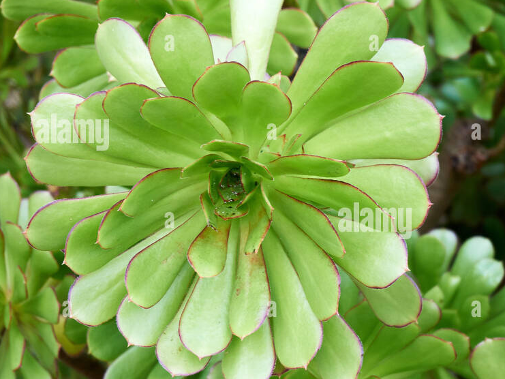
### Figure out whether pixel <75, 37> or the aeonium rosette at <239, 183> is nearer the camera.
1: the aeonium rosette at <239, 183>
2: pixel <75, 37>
1: the aeonium rosette at <239, 183>

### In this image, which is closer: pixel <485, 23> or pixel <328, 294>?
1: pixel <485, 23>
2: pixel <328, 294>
2: pixel <328, 294>

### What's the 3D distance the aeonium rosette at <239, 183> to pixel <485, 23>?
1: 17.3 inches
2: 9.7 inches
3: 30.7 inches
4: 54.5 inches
2: 9.7 inches

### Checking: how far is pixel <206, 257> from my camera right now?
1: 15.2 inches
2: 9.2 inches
1: 15.2 inches

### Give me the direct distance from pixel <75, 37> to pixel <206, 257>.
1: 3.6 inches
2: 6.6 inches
2: 6.6 inches

